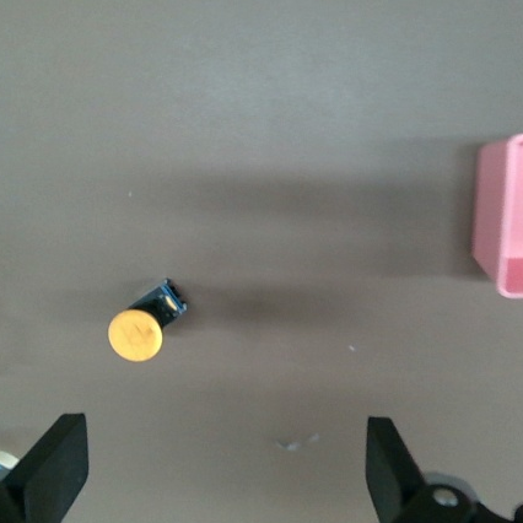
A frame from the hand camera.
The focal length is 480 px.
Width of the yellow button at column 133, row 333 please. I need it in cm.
3.8 centimetres
